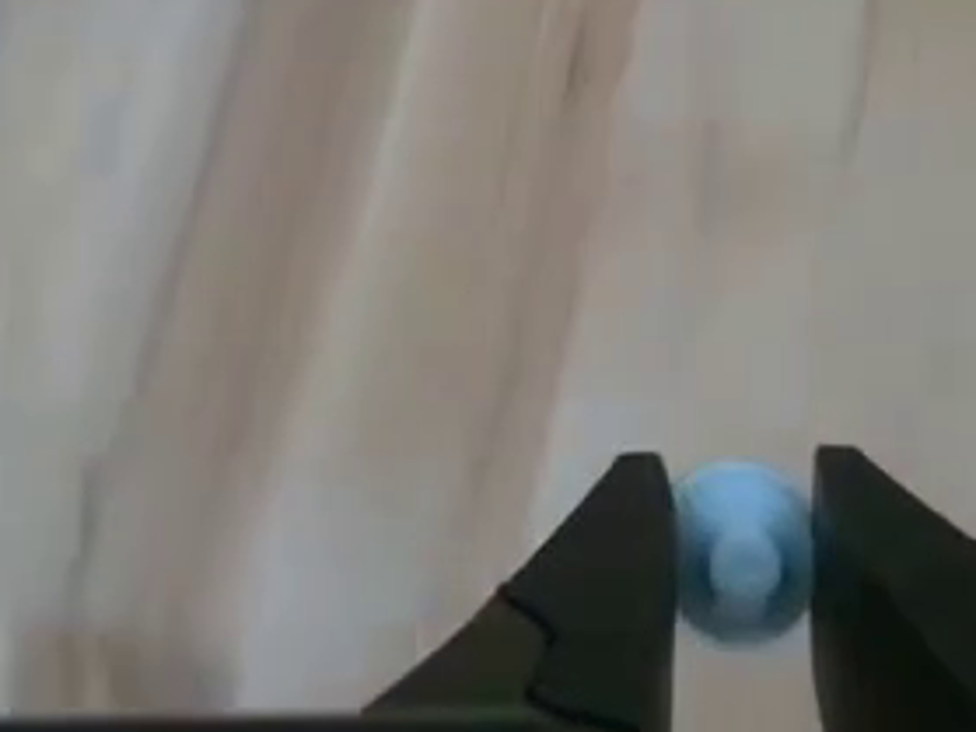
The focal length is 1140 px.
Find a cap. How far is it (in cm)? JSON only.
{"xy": [739, 541], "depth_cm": 9.8}
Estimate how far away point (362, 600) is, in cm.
19.4
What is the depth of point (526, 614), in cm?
7.2
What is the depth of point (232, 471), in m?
0.20
